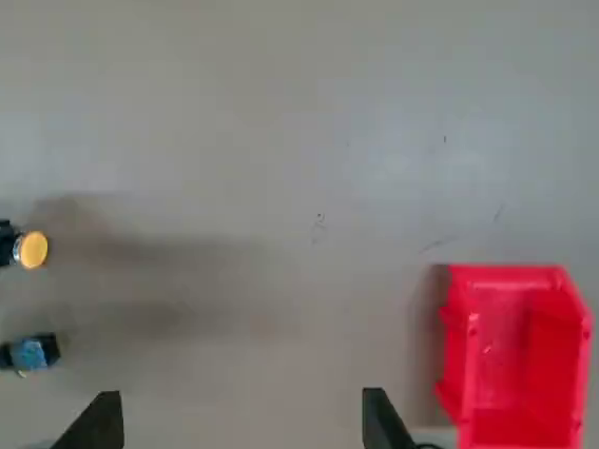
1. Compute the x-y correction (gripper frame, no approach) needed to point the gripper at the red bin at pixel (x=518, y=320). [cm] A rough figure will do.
right: 28; down: 6
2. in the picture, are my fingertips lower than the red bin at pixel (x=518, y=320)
yes
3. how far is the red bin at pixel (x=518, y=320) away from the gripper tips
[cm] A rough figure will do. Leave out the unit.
40
